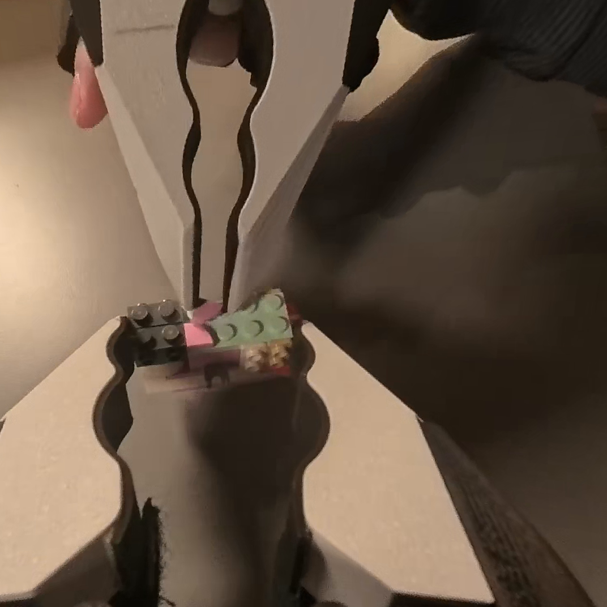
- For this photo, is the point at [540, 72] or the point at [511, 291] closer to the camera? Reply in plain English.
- I'd say the point at [511, 291].
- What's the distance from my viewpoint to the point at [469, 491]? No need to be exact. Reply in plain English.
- The camera is 8 centimetres from the point at [469, 491].
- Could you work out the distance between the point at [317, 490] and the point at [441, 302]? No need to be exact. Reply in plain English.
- Estimated: 14 centimetres.
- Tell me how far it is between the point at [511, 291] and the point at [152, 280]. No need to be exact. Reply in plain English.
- roughly 15 centimetres
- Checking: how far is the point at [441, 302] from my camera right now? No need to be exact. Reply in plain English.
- Maybe 20 centimetres.
